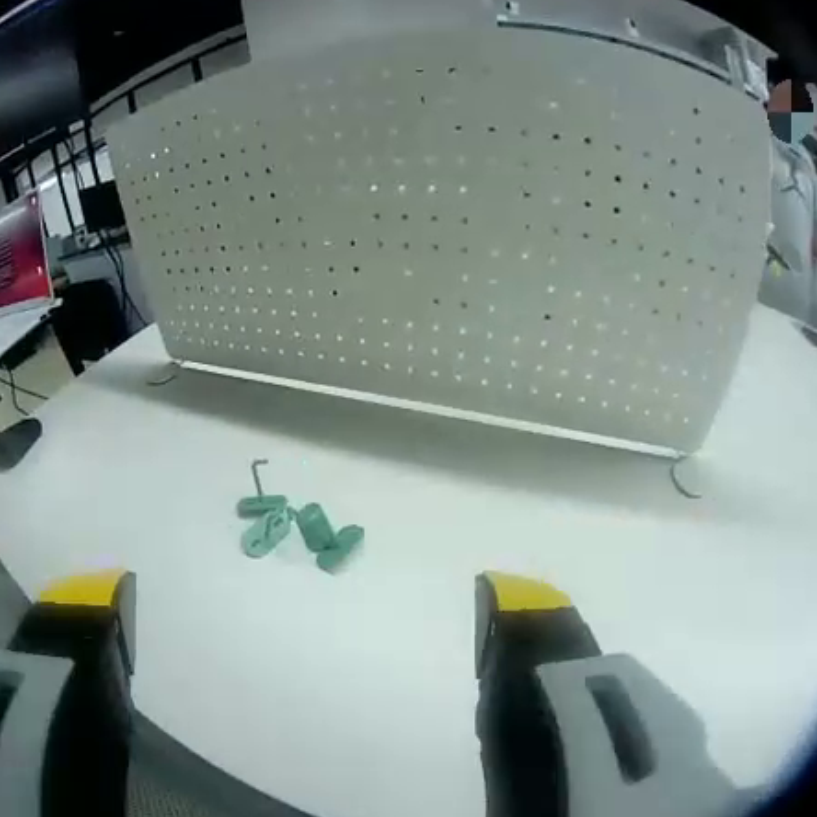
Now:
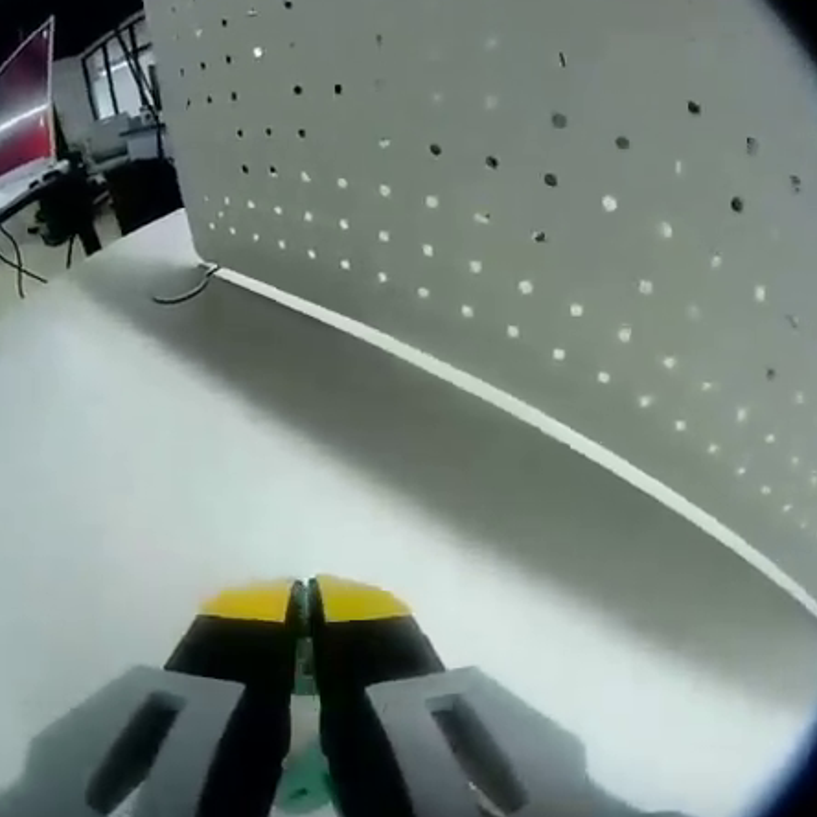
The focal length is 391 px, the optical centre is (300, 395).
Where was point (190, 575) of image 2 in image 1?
[200, 480]
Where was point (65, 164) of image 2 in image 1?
[60, 301]
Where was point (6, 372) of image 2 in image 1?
[64, 437]
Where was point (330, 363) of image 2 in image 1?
[249, 394]
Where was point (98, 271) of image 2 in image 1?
[101, 372]
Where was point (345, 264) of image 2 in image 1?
[247, 345]
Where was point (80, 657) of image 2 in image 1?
[151, 528]
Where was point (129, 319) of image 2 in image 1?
[138, 395]
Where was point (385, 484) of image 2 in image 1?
[278, 432]
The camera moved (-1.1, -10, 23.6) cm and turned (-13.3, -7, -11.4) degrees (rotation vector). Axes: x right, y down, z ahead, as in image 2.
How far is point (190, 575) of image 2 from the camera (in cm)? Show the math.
In image 1: (200, 480)
Lens distortion: too large to triangulate
Estimated depth ≈ 15.4 cm
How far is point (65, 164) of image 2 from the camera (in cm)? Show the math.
In image 1: (60, 301)
Lens distortion: too large to triangulate
Estimated depth ≈ 40.1 cm
